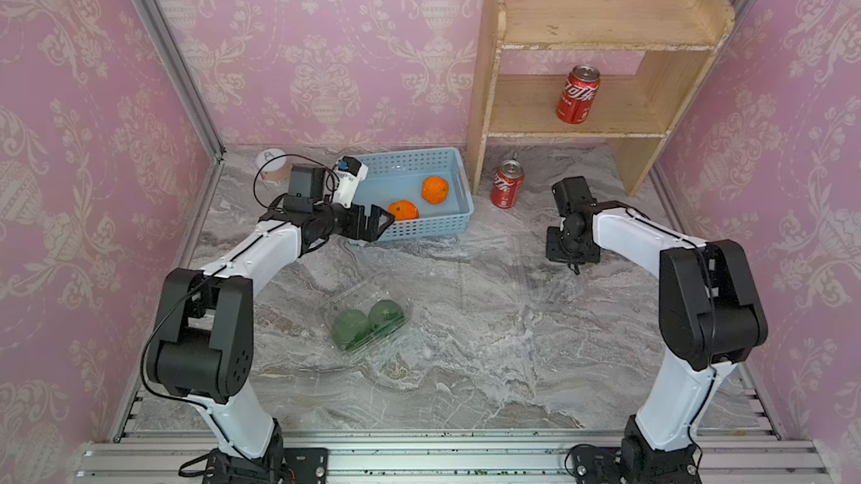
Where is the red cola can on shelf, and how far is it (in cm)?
(574, 107), 95.0 cm
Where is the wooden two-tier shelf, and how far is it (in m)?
(638, 113), 0.998 m
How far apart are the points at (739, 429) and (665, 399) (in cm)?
35.6
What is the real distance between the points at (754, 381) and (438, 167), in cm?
78.5
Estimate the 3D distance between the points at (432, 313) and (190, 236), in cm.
62.2
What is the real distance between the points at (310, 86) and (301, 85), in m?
0.021
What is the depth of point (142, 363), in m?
0.448
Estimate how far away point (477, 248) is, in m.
1.033
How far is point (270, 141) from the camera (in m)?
1.254
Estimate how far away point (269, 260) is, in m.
0.591
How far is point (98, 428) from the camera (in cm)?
81.5
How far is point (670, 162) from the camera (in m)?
1.214
